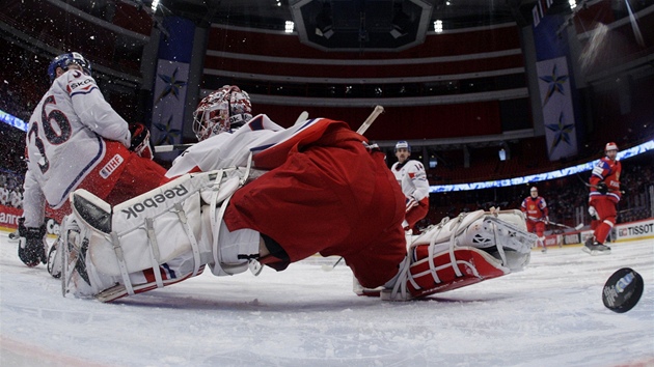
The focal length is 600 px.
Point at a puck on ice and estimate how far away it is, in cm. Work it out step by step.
Position in the image: (622, 290)
Endpoints: (610, 309), (634, 271)
Size in the image = √((634 - 610)² + (309 - 271)²) = 45 px
True size ≈ 8.9 cm
Distance = focal length · true size / size in the image = 600 · 8.9 / 45 = 118.7 cm
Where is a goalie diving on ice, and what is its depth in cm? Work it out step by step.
Position in the image: (279, 215)
Endpoints: (72, 206), (533, 235)
Size in the image = √((533 - 72)² + (235 - 206)²) = 462 px
True size ≈ 129.6 cm
Distance = focal length · true size / size in the image = 600 · 129.6 / 462 = 168.3 cm
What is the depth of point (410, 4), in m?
2.073
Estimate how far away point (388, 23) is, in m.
2.105
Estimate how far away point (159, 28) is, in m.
2.084
